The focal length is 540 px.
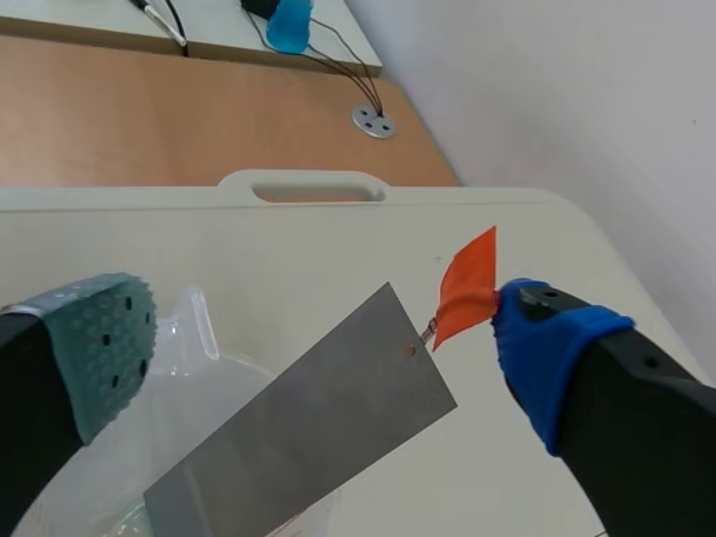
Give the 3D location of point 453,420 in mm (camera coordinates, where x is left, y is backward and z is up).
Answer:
(-56, -316, -90)

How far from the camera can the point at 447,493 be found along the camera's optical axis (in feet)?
0.94

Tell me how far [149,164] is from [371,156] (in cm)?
31.6

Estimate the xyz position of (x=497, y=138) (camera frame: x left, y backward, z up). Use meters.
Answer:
(-0.201, -0.778, 0.187)

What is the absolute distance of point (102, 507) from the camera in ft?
0.75

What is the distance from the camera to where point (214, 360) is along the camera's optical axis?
7.95 inches

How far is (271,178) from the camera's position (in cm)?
38.8

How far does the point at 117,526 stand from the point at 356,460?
0.12 m

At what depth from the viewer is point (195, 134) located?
70.4 centimetres

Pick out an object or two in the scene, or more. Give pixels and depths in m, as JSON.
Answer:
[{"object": "metal plate", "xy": [297, 431], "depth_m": 0.185}]

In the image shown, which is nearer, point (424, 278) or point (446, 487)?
point (446, 487)

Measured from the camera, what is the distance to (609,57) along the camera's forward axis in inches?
23.98

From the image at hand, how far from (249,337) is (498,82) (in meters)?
0.61

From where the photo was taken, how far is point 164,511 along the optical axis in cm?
21.0

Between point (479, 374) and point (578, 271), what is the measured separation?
0.533ft

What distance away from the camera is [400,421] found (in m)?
0.16

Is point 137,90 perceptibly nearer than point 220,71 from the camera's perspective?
Yes
